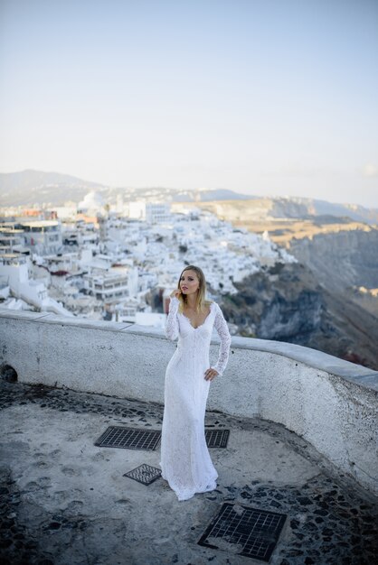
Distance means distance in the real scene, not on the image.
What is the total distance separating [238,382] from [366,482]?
1.40 meters

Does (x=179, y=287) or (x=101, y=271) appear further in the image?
(x=101, y=271)

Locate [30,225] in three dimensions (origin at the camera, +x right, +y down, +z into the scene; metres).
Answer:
(-16.93, -6.12, 54.09)

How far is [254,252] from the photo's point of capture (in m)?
76.5

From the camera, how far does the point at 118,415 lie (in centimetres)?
446

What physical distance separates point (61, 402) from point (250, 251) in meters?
72.8

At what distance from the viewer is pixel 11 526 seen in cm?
288

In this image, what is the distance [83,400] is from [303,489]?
228cm

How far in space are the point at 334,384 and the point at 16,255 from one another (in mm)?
37807

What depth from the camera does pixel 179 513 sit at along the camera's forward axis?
3.07m

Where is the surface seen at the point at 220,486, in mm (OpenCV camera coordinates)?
(207, 1361, 3369)

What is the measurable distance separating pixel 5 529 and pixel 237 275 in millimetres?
56080

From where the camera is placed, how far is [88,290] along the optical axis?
38.6m

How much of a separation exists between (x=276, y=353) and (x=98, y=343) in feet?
5.64

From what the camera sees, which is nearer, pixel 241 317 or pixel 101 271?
pixel 101 271

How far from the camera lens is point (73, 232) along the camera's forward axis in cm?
5878

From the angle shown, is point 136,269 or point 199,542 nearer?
point 199,542

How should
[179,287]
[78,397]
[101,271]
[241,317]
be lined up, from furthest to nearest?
[241,317] > [101,271] > [78,397] > [179,287]

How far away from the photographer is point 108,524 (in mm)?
2930

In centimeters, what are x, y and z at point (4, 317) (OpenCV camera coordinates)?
(-187, 35, 512)

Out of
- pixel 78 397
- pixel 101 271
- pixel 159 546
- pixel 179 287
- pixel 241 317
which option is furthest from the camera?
pixel 241 317

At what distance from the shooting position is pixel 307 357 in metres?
3.76

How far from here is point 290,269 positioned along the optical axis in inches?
2847
